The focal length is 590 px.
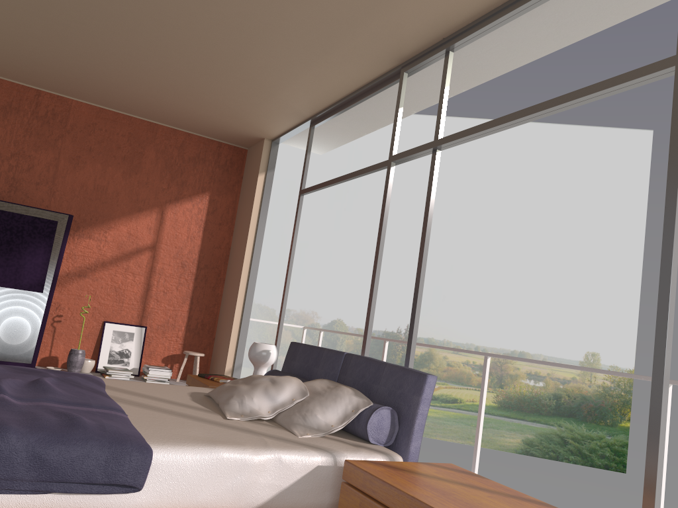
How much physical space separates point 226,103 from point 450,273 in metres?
18.0

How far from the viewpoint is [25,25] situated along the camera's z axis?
15.7ft

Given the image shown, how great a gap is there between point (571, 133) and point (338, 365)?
21965 millimetres

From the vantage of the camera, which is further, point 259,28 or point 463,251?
point 463,251

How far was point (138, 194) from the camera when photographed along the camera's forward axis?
6.67m

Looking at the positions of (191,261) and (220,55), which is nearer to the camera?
(220,55)

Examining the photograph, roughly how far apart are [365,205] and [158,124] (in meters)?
17.5

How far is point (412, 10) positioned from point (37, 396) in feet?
10.0

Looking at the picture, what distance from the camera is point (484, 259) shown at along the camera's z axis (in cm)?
2274

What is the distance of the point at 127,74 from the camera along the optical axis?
5506mm

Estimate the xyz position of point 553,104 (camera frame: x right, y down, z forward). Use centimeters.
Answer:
(110, -77, 303)

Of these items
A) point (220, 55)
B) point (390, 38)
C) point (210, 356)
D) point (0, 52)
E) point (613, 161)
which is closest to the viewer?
point (390, 38)

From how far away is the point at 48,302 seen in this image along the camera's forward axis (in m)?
5.79

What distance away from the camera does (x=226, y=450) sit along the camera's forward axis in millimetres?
2283

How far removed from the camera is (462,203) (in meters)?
23.3

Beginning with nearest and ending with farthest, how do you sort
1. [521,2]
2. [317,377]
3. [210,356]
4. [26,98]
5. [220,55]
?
[521,2], [317,377], [220,55], [26,98], [210,356]

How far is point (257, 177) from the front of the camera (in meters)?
6.75

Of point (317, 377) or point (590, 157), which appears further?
point (590, 157)

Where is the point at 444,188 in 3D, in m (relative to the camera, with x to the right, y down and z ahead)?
(4.23, -2.61, 23.50)

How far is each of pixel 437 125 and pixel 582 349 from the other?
784 inches

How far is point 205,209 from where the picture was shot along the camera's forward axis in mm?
7024

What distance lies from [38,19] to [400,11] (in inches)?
115

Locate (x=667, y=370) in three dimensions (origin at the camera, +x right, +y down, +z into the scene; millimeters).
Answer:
(1263, 449, 2257)
